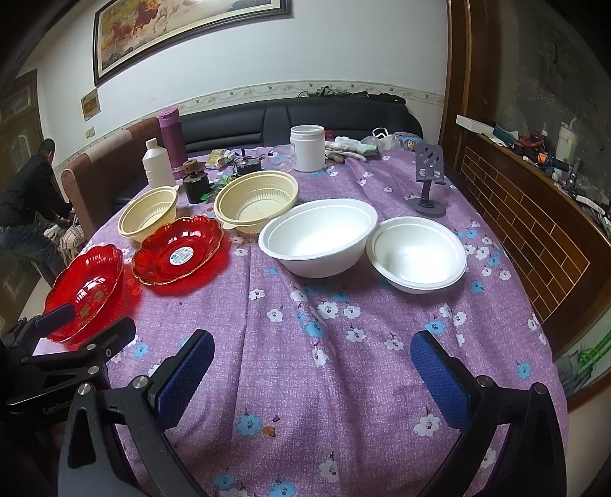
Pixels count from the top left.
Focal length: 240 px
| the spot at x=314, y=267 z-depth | 25.3 cm |
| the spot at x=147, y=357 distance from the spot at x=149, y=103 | 218.5 cm |
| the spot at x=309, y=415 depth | 17.9 cm |
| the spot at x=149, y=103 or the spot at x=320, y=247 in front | the spot at x=320, y=247 |
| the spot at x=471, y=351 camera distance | 20.6 cm |
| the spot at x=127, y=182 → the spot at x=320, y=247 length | 164.6 cm |
